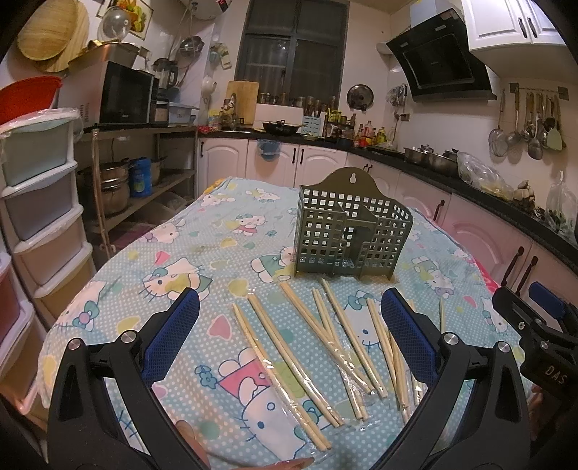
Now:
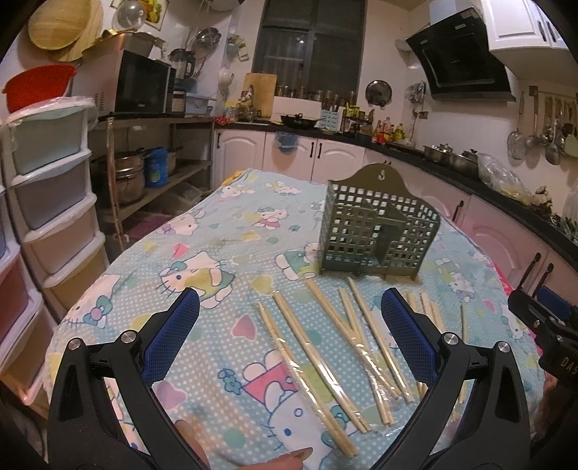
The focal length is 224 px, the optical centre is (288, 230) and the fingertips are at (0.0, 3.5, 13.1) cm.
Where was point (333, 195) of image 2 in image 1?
[304, 200]
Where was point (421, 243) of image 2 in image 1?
[395, 243]
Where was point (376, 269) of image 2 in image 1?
[350, 270]
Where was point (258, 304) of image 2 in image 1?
[233, 305]
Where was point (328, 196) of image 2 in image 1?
[300, 201]
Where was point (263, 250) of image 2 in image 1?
[239, 255]
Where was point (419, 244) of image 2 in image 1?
[393, 244]
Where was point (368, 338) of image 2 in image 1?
[340, 336]
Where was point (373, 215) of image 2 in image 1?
[343, 218]
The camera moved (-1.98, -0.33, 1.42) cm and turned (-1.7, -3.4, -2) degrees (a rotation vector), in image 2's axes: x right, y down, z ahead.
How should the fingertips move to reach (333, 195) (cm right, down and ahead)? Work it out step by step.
In image 1: (304, 200)
Lens distortion: too large to triangulate
Depth ≈ 28.9 cm
Right of the camera ≈ 6.0 cm
Down from the camera ≈ -4.6 cm
From the fingertips = (right, down, depth) − fingertips = (6.0, -4.6, 28.9) − (0.0, 3.5, 13.1) = (6.0, -8.1, 15.8) cm
Would closing now pinch that exact spot? no
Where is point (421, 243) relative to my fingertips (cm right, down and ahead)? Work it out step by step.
In image 1: (395, 243)
Lens distortion: too large to triangulate
Depth ≈ 30.2 cm
Right of the camera ≈ 20.7 cm
Down from the camera ≈ 2.0 cm
From the fingertips = (right, down, depth) − fingertips = (20.7, 2.0, 30.2) − (0.0, 3.5, 13.1) = (20.7, -1.5, 17.1) cm
Would closing now pinch that exact spot? no
